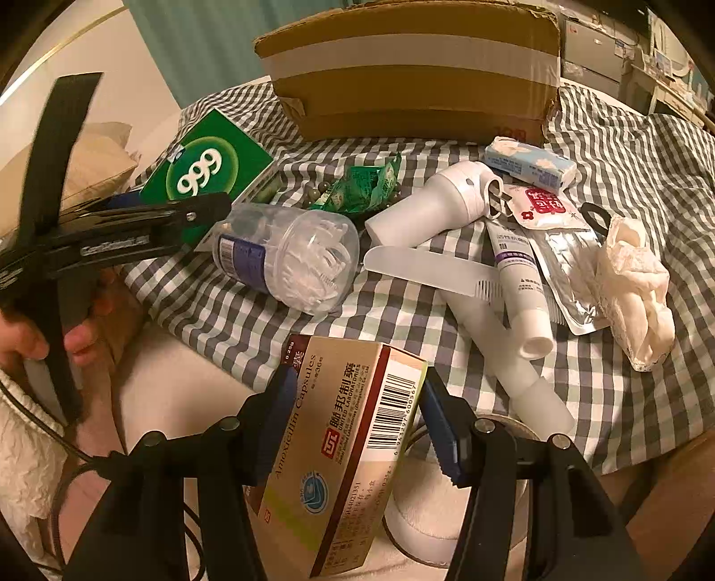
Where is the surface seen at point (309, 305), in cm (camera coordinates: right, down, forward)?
(-2.8, 0.4, 15.7)

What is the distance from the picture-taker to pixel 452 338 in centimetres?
15.2

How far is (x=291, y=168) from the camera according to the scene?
246 millimetres

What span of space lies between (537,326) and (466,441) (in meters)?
0.069

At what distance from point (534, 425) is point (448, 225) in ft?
0.448

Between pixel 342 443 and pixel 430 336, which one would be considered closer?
pixel 342 443

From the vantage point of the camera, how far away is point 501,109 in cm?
17.1

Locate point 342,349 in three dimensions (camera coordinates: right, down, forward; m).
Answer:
(-0.006, 0.019, 0.101)

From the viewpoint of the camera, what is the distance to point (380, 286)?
178 mm

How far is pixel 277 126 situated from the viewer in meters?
0.323

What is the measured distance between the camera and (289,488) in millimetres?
85

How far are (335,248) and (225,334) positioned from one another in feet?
0.343

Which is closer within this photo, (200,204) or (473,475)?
(473,475)

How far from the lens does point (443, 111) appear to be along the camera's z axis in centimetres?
19.1

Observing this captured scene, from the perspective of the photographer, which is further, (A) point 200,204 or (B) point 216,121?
(B) point 216,121

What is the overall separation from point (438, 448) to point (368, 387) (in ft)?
0.105

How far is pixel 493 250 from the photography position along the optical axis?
6.28 inches
